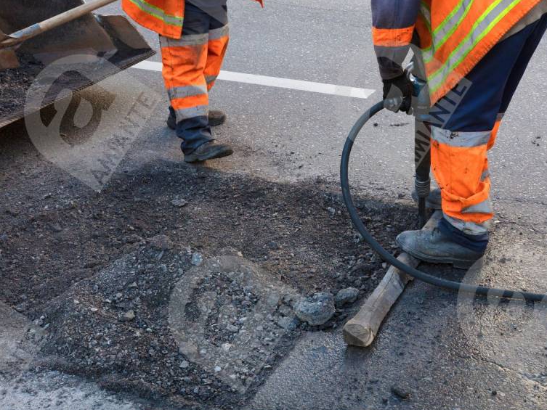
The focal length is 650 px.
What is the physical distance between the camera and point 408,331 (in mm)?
2533

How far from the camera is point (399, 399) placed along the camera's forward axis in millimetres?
2257

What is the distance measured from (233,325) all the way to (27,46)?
284 centimetres

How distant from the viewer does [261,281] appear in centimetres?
280

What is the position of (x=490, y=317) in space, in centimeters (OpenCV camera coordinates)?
(86, 45, 260)

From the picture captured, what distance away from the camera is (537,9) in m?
2.32

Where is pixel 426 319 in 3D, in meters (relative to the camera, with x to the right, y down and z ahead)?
(0.60, 0.45, 2.58)

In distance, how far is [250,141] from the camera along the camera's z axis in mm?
4026

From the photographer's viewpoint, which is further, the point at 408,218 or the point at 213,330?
the point at 408,218

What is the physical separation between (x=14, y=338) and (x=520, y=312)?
6.66 feet

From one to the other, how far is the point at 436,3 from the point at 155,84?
272 centimetres

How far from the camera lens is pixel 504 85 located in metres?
2.52

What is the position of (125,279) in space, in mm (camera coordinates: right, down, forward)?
(-634, 320, 2789)

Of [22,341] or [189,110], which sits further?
[189,110]

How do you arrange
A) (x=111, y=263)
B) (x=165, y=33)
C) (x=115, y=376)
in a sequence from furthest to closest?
(x=165, y=33)
(x=111, y=263)
(x=115, y=376)

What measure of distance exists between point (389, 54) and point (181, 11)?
4.65ft

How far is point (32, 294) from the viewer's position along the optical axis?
2831 mm

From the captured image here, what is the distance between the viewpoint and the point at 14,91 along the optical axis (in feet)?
13.3

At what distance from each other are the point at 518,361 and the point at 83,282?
5.81 feet

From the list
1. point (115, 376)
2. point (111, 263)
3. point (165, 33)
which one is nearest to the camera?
point (115, 376)

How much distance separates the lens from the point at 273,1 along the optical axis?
6011 millimetres

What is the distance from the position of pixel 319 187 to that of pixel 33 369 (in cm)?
169
